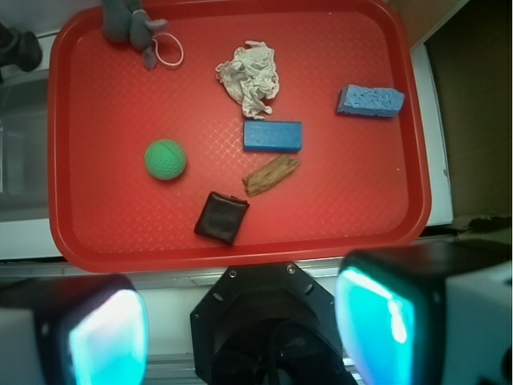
I'm about to grab the green ball seen at (166, 159). How wide is it? A rough figure will do.

0.04 meters

From where this photo was taken, how far away is the red tray seen at (87, 200)? A rough figure will do.

0.28 meters

Estimate the blue sponge seen at (370, 101)'s real width, not how big it looks in the image. A rough figure will do.

0.03 meters

How wide does the crumpled white cloth seen at (249, 75) measure? A rough figure will do.

0.06 meters

open gripper how much for the darker smooth blue block seen at (273, 135)? A rough figure will do.

0.03 meters

How long is the darker smooth blue block seen at (273, 135) please? A rough figure will do.

0.06 meters

what's the real distance the red tray seen at (87, 200) to the darker smooth blue block seen at (273, 135)
A rough figure will do.

0.21 meters

